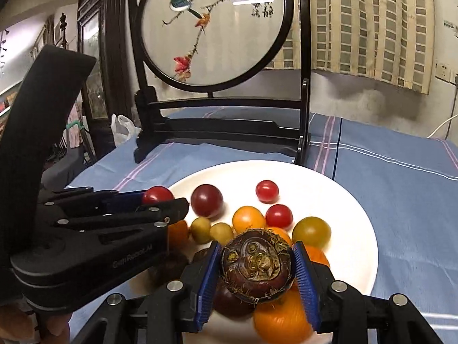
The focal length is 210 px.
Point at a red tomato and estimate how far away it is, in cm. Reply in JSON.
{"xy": [278, 215], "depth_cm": 22.3}
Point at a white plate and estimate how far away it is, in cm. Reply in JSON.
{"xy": [229, 342], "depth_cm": 13.6}
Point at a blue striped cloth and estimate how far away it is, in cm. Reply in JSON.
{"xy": [420, 234], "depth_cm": 21.7}
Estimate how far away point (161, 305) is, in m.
0.062
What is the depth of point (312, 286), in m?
0.079
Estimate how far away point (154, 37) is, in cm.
28.6
